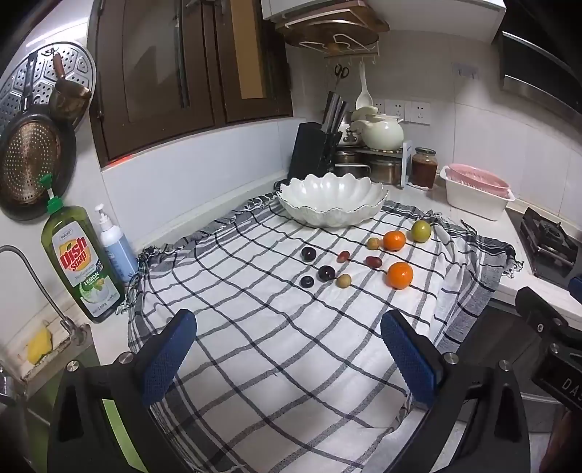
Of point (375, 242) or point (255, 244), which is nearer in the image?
point (375, 242)

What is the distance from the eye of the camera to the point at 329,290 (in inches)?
13.74

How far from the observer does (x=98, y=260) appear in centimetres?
29.7

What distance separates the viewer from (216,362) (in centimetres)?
25.5

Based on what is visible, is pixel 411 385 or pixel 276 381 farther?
pixel 276 381

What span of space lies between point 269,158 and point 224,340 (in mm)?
622

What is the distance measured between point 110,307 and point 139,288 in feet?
0.259

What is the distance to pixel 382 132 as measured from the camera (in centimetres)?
62.9

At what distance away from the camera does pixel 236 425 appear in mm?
182

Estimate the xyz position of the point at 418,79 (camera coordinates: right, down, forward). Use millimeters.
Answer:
(504, -650, 572)

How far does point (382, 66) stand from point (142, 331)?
1.118m

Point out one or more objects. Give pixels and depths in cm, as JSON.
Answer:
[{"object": "checked cloth", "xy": [291, 328], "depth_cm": 29.6}, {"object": "white bowl", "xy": [331, 200], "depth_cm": 63.3}]

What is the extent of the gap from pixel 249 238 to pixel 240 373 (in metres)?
0.325

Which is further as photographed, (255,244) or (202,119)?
(202,119)

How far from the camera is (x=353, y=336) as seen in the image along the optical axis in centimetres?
27.2

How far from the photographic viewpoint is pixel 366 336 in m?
0.268

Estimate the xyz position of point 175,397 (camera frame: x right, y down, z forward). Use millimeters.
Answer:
(-141, 187, 207)

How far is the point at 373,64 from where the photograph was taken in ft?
2.094
